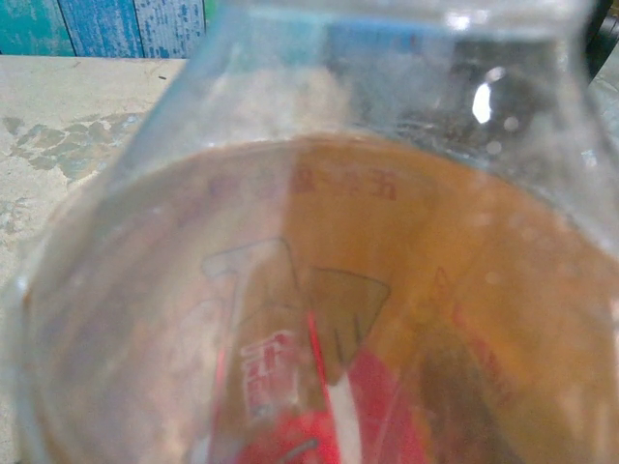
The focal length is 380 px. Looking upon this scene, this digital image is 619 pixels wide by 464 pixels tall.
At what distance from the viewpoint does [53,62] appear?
40.1 cm

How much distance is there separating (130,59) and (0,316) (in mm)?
347

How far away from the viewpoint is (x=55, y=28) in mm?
447

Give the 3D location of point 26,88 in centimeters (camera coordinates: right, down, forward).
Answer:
(-26.8, -13.6, 35.2)

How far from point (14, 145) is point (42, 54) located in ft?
0.848

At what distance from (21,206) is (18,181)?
0.098ft

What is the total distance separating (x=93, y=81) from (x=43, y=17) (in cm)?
14.9

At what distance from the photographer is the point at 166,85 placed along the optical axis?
0.387 meters

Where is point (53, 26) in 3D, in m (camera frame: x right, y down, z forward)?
(-0.307, -0.245, 0.445)

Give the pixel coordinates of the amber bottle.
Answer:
[406, 290]

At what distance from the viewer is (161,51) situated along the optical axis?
49.4 cm

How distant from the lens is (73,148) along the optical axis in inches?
11.40

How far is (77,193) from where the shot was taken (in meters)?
0.252

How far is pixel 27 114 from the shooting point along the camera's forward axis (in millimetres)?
319

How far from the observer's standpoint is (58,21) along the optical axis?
0.443 metres
